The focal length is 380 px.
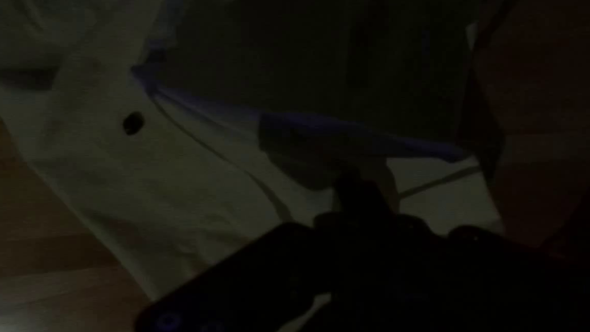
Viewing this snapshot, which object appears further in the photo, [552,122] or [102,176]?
[552,122]

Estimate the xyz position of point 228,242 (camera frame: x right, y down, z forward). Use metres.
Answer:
(-0.048, 0.055, 0.270)

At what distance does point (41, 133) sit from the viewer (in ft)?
0.797

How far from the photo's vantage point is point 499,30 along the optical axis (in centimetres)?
32.3

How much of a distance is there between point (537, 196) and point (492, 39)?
0.511 ft

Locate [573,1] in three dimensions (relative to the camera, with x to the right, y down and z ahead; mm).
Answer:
(245, -145, 335)

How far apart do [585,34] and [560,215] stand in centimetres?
17.0

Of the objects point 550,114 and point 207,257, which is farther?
point 550,114

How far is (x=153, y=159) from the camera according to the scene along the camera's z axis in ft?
0.838

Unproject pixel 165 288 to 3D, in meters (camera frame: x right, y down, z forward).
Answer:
(-0.092, 0.087, 0.266)

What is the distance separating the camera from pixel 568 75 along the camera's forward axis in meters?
0.347

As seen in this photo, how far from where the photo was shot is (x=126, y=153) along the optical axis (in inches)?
10.00

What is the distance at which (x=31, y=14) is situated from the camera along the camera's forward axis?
0.754 feet

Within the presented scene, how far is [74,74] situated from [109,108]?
2.9cm

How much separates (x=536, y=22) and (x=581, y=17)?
0.047 metres

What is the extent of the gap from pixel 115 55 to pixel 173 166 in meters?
0.080

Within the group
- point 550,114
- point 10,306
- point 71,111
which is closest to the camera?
point 71,111

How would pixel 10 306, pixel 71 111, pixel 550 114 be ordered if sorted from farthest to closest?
pixel 550 114 → pixel 10 306 → pixel 71 111

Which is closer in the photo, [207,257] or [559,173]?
[207,257]

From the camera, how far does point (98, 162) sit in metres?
0.253

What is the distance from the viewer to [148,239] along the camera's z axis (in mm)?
265

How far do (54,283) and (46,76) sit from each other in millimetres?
145

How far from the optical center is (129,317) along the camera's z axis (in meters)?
0.285
